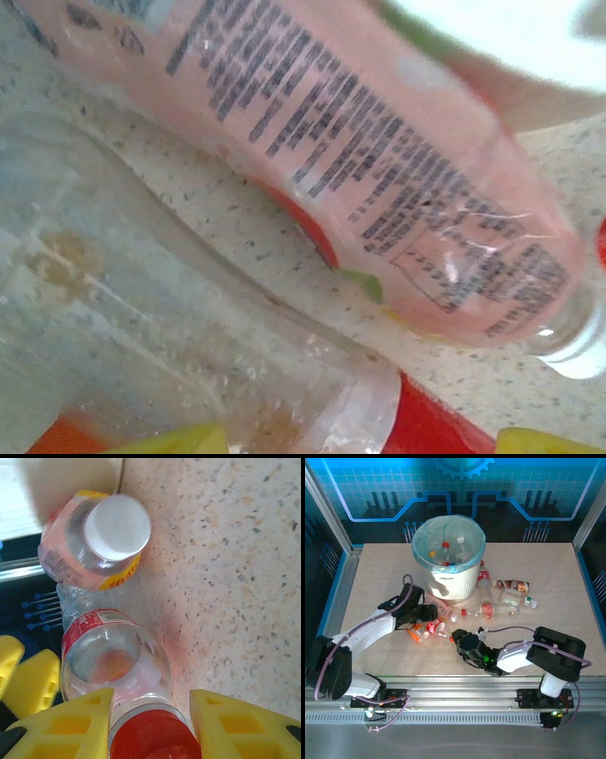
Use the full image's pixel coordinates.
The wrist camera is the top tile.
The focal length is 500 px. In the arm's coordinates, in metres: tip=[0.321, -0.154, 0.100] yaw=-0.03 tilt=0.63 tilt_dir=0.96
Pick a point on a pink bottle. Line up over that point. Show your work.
Pink bottle: at (367, 182)
Going straight down, the gripper lands at: (313, 414)
Gap right in the picture ≈ 0.012 m
Gap up in the picture ≈ 0.056 m
Picture right, in the arm's axes = (cos(yaw), sin(yaw)) = (cos(-0.03), sin(-0.03)) = (1.000, -0.030)
Picture up, in the arm's axes = (-sin(yaw), cos(yaw)) = (0.030, 1.000)
Move = gap right × picture right + gap up × picture up = 0.012 × (1.000, -0.030) + 0.056 × (0.030, 1.000) = (0.014, 0.056) m
Target = tip + move = (0.321, -0.154) + (0.014, 0.056) = (0.335, -0.098) m
Length of the move = √(0.014² + 0.056²) = 0.058 m
Lined up to begin with (within 0.02 m)? 0.058 ≥ 0.02, so no
